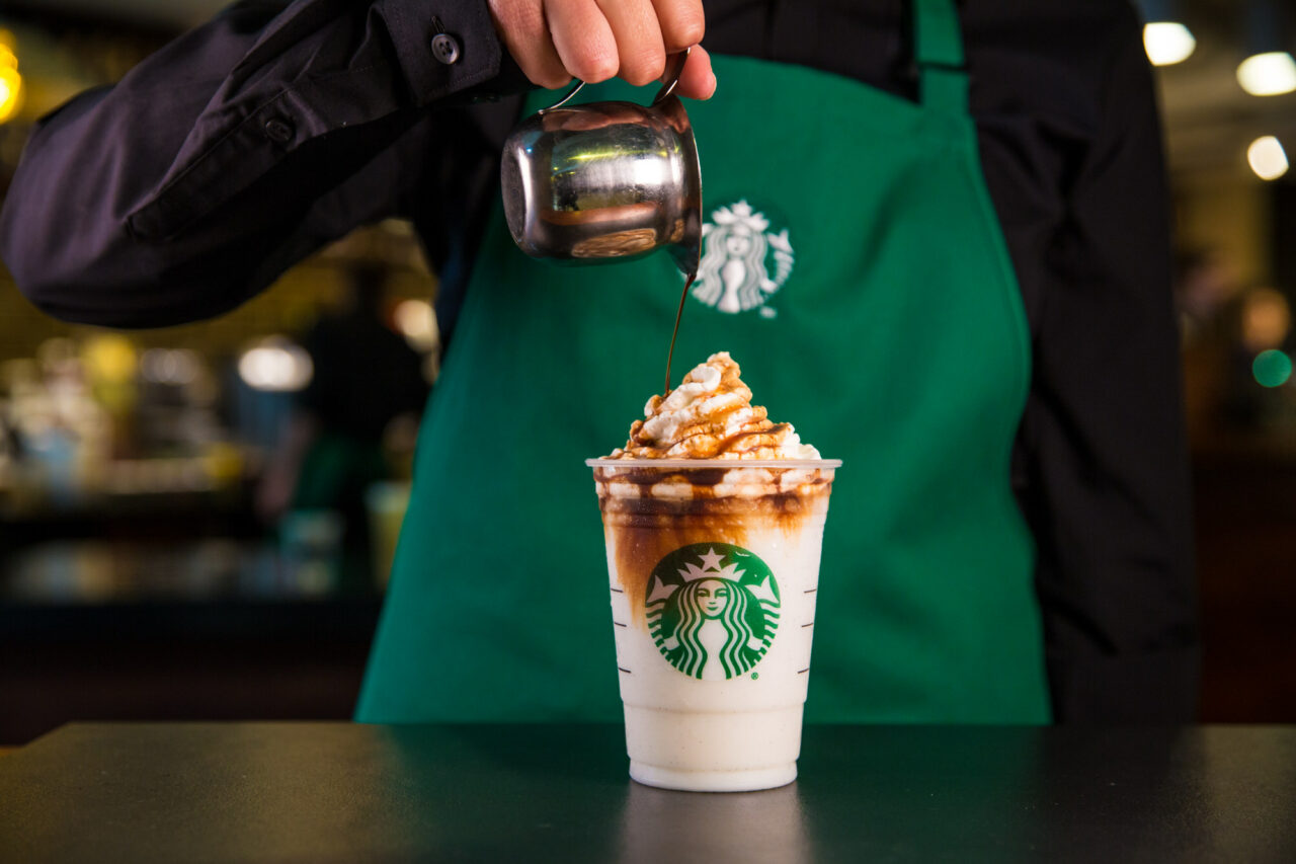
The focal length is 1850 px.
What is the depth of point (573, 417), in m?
0.911
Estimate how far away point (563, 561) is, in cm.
89.7
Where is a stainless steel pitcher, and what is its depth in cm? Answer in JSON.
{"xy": [606, 180], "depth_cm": 72.6}
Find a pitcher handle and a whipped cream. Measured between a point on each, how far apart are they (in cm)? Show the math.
Pitcher handle: pixel (657, 98), depth ~ 75.3 cm
Whipped cream: pixel (711, 421), depth ~ 71.9 cm
Offset in the image plane ~ 13.3 cm
Depth offset = 75.3 - 71.9 = 3.4 cm
Straight-line distance = sqrt(offset in the image plane**2 + depth offset**2) = sqrt(13.3**2 + 3.4**2) = 13.7 cm
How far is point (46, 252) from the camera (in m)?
0.888
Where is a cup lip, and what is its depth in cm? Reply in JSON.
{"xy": [712, 462], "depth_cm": 67.7}
